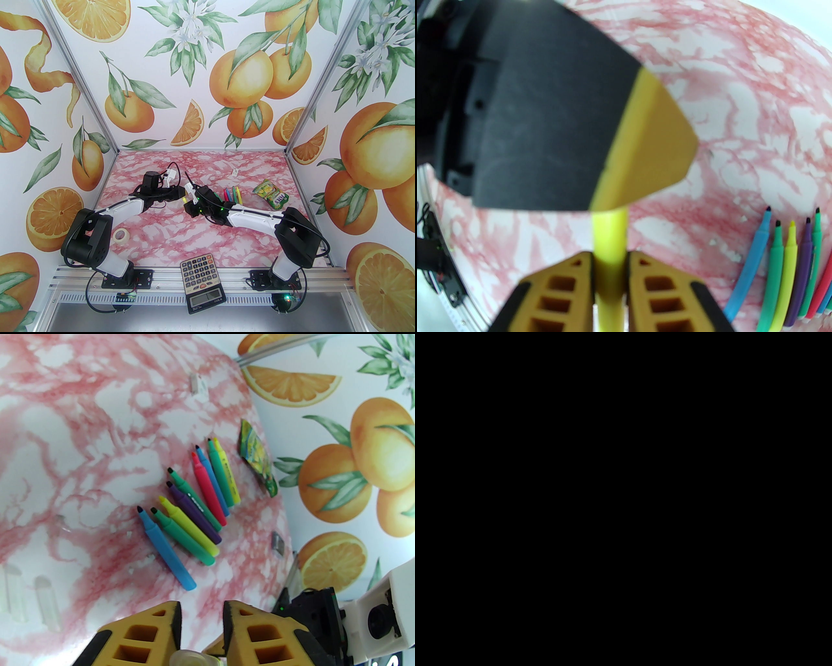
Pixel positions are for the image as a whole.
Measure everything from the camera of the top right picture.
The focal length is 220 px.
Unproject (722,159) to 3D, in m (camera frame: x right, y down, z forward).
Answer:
(0.110, 0.003, 0.194)

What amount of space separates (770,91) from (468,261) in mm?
479

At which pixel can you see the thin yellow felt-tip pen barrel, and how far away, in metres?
(610,234), 0.079 metres

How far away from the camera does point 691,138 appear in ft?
0.216

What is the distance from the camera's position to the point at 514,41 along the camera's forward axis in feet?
0.136

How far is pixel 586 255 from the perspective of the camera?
3.28 inches

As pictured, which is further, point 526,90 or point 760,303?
point 760,303

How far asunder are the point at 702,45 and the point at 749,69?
0.078 m

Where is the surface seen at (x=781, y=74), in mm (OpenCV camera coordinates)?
(230, -111, 201)

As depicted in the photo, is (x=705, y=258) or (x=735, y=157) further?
(x=735, y=157)

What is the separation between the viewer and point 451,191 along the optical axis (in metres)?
0.307

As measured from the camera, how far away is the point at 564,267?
73 mm

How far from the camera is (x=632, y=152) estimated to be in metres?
0.049

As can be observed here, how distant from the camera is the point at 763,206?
6.39 inches

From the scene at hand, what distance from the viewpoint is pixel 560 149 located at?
48 millimetres

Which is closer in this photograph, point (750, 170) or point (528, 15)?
point (528, 15)

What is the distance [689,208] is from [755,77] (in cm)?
18.8

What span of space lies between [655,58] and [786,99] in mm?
187
